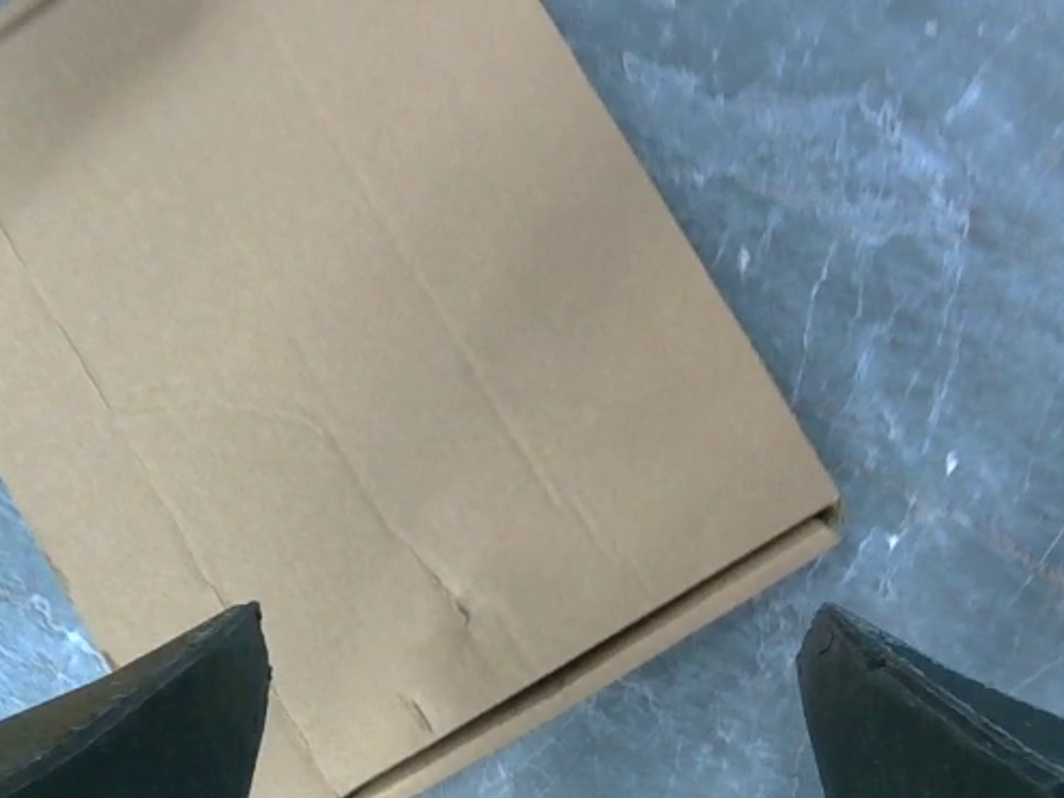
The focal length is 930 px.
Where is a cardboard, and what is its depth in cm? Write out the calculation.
Pixel: (347, 360)
Edges: (26, 517), (629, 151)
Apparent size = √((629 - 26)² + (517 - 151)²) = 705 px
Actual size ≈ 16.0 cm
Depth = focal length × actual size / apparent size = 930 × 16.0 / 705 = 21.1 cm
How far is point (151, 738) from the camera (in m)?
0.10
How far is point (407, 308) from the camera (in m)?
0.21
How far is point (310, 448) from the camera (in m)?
0.21
